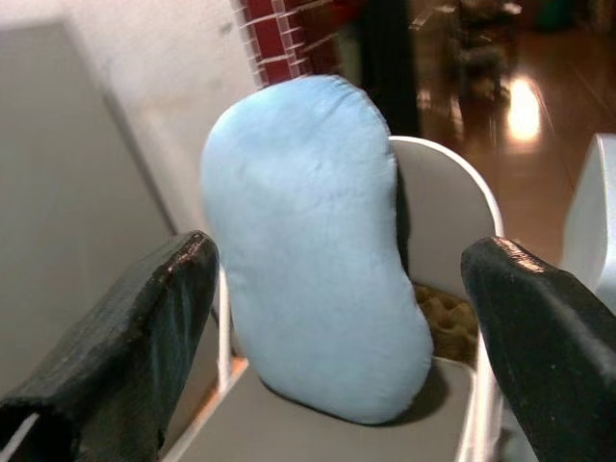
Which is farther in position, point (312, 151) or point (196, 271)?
point (312, 151)

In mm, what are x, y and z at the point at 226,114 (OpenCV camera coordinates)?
(-116, -160, 549)

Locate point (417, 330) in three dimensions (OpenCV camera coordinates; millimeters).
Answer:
(128, 122, 456)

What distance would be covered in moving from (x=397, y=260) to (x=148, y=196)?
54.4cm

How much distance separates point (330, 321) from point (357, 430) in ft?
0.56

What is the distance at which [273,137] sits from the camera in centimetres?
49.6

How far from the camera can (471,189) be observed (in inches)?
18.03

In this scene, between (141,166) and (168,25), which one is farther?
(141,166)

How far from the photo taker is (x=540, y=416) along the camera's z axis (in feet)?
0.24

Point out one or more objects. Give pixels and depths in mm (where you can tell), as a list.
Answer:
- red tiled pillar (284, 34): 517 mm
- pale blue cushion (314, 241): 479 mm
- glossy brown floor (540, 124)
- white chair (448, 207): 473 mm

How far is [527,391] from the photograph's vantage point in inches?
2.97

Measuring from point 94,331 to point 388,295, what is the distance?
41.2cm

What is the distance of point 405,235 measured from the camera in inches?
19.43

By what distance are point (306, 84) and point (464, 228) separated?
0.865 feet

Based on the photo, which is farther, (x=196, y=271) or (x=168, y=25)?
(x=168, y=25)

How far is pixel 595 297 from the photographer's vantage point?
7.0cm

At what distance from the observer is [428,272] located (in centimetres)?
48.9

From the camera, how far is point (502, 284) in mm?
83
